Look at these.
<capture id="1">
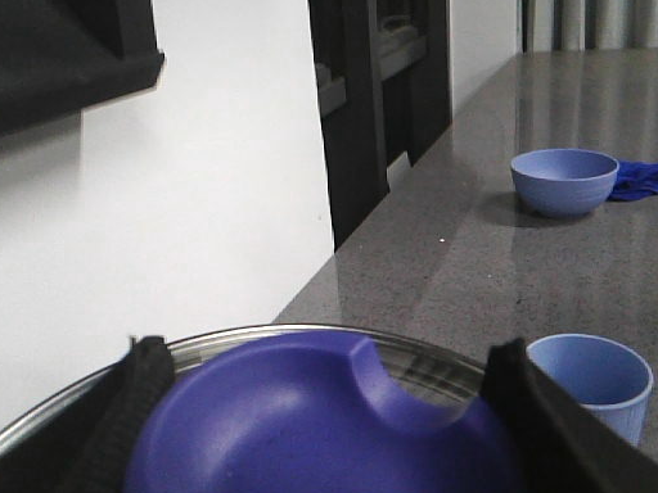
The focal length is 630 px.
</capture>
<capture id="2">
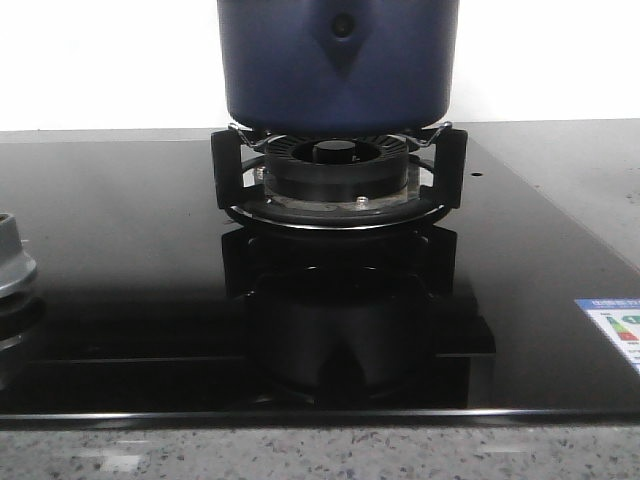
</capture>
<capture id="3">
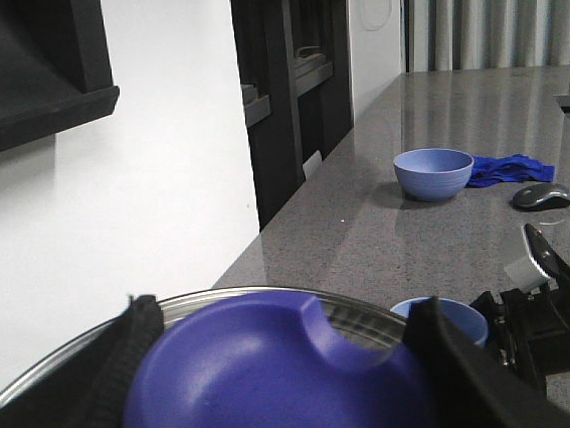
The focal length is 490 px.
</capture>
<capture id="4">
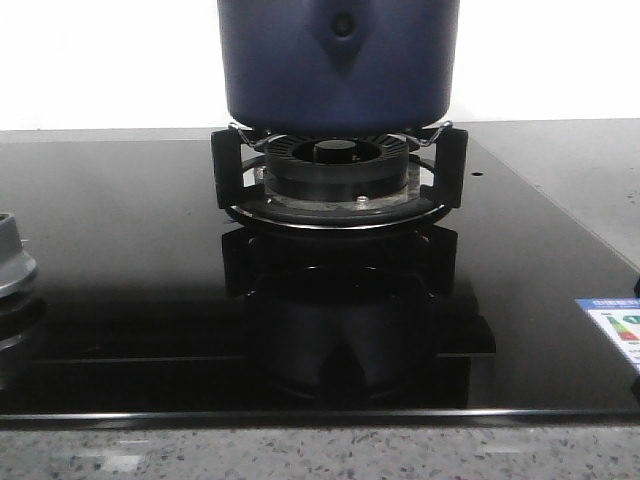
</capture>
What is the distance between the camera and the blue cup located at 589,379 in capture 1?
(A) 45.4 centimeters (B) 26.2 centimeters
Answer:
A
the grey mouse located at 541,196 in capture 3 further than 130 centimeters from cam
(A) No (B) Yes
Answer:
A
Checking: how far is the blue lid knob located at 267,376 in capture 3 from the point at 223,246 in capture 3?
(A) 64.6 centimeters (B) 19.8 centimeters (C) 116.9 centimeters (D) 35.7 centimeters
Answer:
A
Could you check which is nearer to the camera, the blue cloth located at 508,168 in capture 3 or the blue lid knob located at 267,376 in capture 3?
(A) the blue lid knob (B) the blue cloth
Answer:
A
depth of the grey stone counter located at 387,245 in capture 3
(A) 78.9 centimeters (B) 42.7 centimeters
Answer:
A
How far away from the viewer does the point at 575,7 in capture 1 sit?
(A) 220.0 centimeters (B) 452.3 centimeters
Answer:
A
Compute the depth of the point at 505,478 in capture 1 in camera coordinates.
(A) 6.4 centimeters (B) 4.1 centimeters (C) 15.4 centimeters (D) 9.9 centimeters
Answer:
D
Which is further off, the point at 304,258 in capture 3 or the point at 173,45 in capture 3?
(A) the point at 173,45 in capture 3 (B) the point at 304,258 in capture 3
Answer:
B
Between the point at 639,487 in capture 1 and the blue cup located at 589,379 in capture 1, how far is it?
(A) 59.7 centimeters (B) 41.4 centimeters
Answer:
B
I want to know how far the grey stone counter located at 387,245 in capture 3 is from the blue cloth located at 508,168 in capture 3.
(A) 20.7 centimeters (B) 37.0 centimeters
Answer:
B
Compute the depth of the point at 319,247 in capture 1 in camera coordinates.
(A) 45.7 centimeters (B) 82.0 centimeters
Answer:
B
